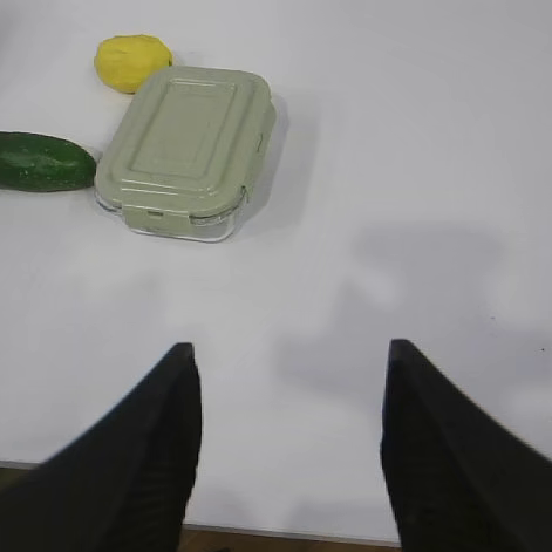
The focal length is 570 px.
<question>If the photo were cut vertically halfway between the lemon and the cucumber, would the cucumber be on the right or left piece?</question>
<answer>left</answer>
<question>From the camera's angle, does the cucumber head right if it's pushed away from the lemon?</question>
<answer>no</answer>
